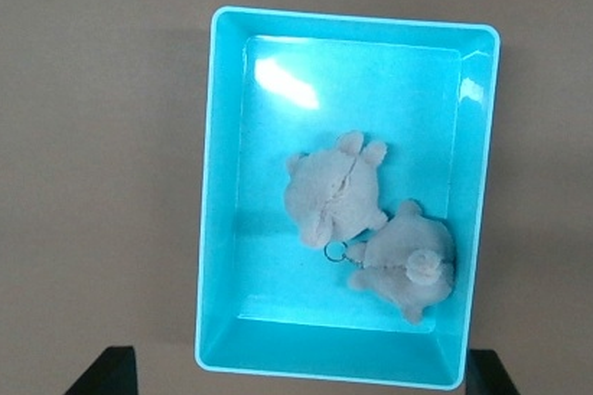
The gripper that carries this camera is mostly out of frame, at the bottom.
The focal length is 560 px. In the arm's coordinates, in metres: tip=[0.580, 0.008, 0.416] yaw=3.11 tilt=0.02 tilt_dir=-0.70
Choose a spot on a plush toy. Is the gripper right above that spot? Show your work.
Plush toy: pixel (329, 196)
Spot straight below the gripper: (333, 208)
Gap right in the image ≈ -0.003 m
Gap up in the image ≈ 0.012 m
Image right, in the arm's axes = (cos(yaw), sin(yaw)) = (cos(3.11), sin(3.11)) = (-1.000, 0.032)
Image up, in the arm's axes = (-sin(yaw), cos(yaw)) = (-0.032, -1.000)
Move = gap right × image right + gap up × image up = -0.003 × (-1.000, 0.032) + 0.012 × (-0.032, -1.000) = (0.003, -0.012) m
Goal = tip + move = (0.580, 0.008) + (0.003, -0.012) = (0.583, -0.004) m
Distance to move = √(0.003² + (-0.012)²) = 0.012 m
Lined up (within 0.02 m)? 0.012 < 0.02, so yes
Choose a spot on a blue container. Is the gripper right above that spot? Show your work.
Blue container: pixel (297, 78)
Spot straight below the gripper: (333, 208)
Gap right in the image ≈ -0.035 m
Gap up in the image ≈ 0.127 m
Image right, in the arm's axes = (cos(yaw), sin(yaw)) = (cos(3.11), sin(3.11)) = (-1.000, 0.032)
Image up, in the arm's axes = (-sin(yaw), cos(yaw)) = (-0.032, -1.000)
Move = gap right × image right + gap up × image up = -0.035 × (-1.000, 0.032) + 0.127 × (-0.032, -1.000) = (0.031, -0.128) m
Goal = tip + move = (0.580, 0.008) + (0.031, -0.128) = (0.611, -0.120) m
Distance to move = √(0.031² + (-0.128)²) = 0.132 m
Lined up (within 0.02 m)? 0.132 ≥ 0.02, so no
